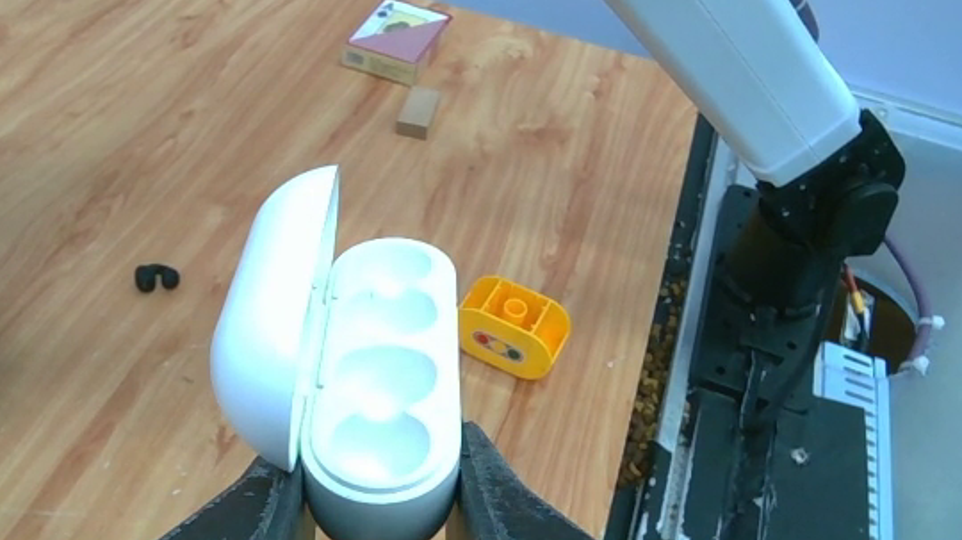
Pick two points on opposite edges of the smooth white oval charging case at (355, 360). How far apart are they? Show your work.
Actual size ~ 3.8 cm
Edge pixels: (213, 364), (458, 358)
Size in the image = sqrt((458 - 213)**2 + (364 - 358)**2) = 245 px
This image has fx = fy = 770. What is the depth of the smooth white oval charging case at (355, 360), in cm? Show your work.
Distance from the camera = focal length * actual size / size in the image = 770 * 3.8 / 245 = 11.9 cm
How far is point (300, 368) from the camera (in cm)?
10.7
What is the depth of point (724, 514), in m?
0.410
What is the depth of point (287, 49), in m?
0.653
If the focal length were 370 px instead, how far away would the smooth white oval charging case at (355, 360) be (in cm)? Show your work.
Distance from the camera = focal length * actual size / size in the image = 370 * 3.8 / 245 = 5.7 cm
